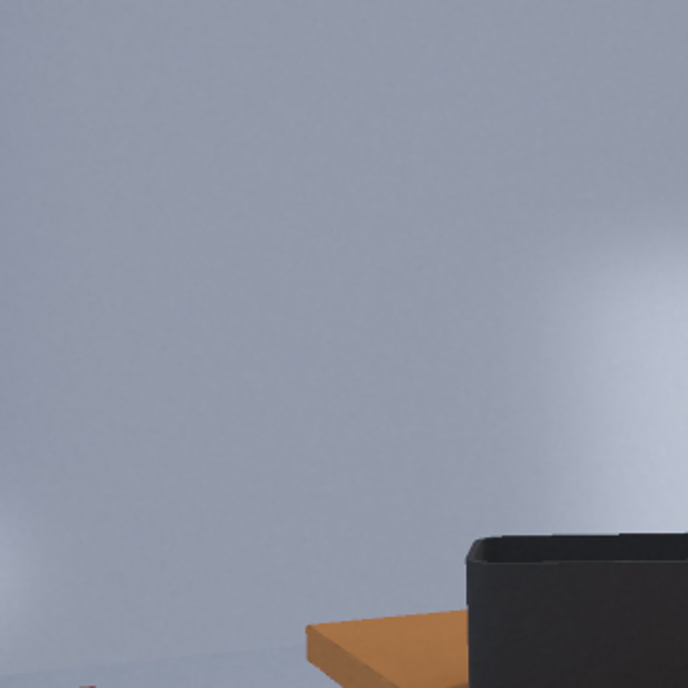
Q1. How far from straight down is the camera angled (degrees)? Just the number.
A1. 88

